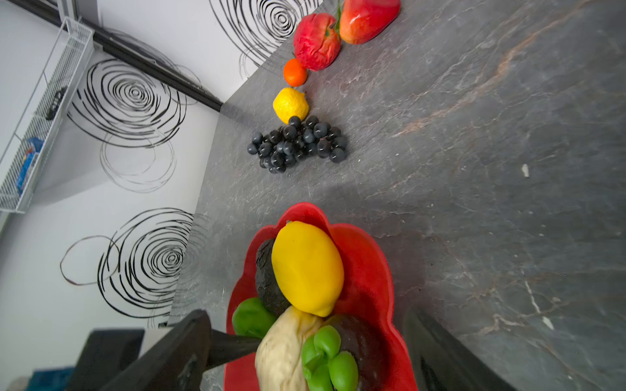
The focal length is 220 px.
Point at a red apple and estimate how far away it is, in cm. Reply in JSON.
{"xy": [366, 15], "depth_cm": 27.2}
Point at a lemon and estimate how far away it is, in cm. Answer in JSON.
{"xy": [290, 103], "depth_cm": 34.1}
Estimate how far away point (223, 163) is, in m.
0.627
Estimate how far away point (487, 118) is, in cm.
17.7
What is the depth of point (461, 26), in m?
0.212
